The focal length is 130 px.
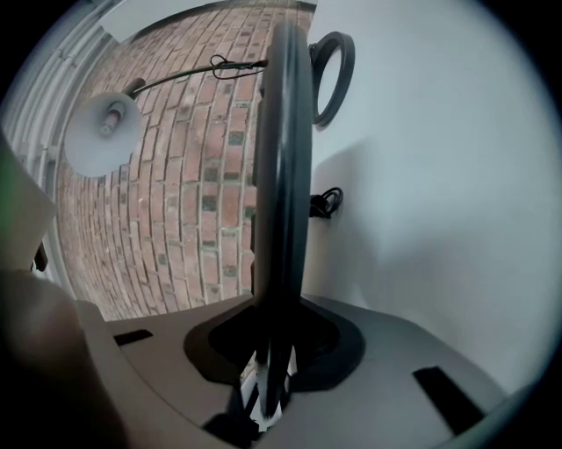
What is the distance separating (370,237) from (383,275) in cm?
3.2

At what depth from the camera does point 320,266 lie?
175 mm

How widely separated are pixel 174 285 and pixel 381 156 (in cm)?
56.3

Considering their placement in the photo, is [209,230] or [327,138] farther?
[209,230]

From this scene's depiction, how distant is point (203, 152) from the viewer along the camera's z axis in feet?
0.981

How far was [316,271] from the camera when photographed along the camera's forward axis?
0.610ft

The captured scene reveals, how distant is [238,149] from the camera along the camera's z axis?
0.306 meters

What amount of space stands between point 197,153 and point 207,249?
267 mm

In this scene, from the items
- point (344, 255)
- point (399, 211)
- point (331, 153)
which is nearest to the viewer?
point (399, 211)

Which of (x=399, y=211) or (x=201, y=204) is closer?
(x=399, y=211)

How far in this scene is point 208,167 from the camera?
0.308 m

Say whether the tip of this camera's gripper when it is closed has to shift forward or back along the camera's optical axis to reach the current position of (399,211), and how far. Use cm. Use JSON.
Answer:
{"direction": "back", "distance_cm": 3.6}

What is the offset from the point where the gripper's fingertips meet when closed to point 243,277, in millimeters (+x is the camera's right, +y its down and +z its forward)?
(-95, 98, 256)

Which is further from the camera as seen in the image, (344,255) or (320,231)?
(320,231)

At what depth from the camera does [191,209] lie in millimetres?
321

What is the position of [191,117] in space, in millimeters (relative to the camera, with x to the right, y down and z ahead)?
(-249, -312, 276)

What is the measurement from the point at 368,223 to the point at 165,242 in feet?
1.568

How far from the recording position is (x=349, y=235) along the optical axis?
0.398 feet

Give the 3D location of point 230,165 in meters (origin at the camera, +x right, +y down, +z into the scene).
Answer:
(-0.124, -0.154, 0.312)

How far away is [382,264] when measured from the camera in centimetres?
8.2

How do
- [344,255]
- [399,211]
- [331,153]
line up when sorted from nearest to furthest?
[399,211] → [344,255] → [331,153]

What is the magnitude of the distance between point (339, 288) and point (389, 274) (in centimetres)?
6.7

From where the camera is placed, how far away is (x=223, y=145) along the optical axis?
0.987 feet

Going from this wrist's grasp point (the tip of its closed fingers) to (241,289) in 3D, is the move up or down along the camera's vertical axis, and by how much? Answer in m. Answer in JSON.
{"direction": "down", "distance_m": 0.141}

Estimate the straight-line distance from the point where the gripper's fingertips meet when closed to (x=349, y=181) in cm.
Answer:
12.6

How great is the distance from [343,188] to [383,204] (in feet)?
0.178

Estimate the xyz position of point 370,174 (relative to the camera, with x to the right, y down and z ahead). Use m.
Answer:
(0.076, -0.043, 0.094)
